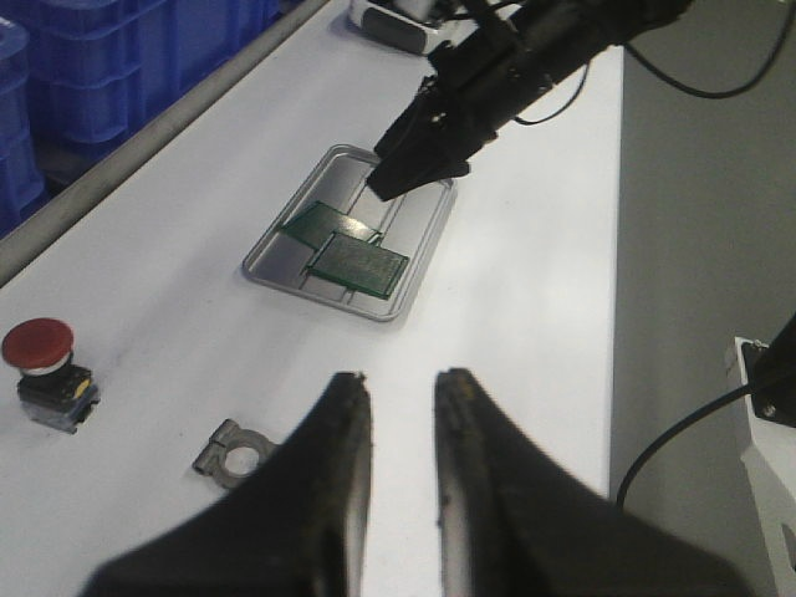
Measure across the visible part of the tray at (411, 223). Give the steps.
Actual size ≈ 15.0 cm
Edges: (285, 207), (429, 257)
Size in the image = √((429 - 285)² + (257 - 207)²) = 152 px
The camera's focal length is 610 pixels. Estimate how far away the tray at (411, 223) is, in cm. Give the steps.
Depth = focal length × actual size / size in the image = 610 × 15.0 / 152 = 60.2 cm
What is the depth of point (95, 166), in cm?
56.5
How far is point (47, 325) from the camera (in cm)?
37.5
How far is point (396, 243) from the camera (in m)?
0.592
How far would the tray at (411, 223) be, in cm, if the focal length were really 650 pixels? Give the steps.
Depth = focal length × actual size / size in the image = 650 × 15.0 / 152 = 64.1 cm
